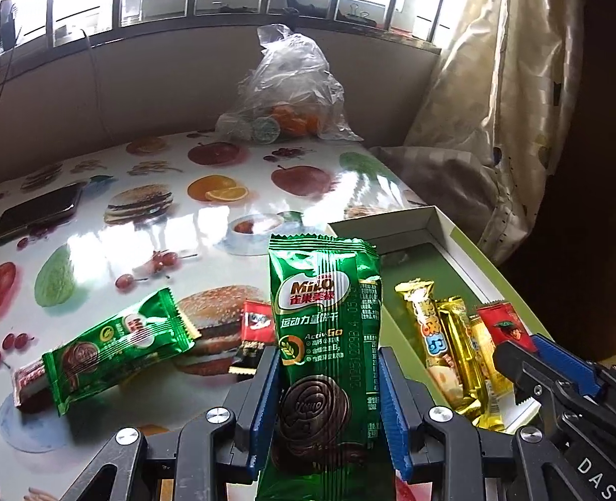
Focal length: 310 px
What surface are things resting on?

They are on a shiny table surface printed with fruit and burgers.

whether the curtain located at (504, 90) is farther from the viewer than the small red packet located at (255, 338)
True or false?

True.

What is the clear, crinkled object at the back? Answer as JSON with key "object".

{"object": "plastic bag"}

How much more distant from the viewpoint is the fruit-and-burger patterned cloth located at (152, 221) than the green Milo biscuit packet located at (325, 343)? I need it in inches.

Behind the green Milo biscuit packet located at (325, 343), at a greater camera distance, sits the fruit-and-burger patterned cloth located at (152, 221), by 8.4in.

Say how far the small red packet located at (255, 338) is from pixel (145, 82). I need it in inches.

The small red packet located at (255, 338) and pixel (145, 82) sit about 20.1in from each other.

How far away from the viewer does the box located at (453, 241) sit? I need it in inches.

Measured from the camera, the box located at (453, 241) is 12.8in away.

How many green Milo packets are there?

Two

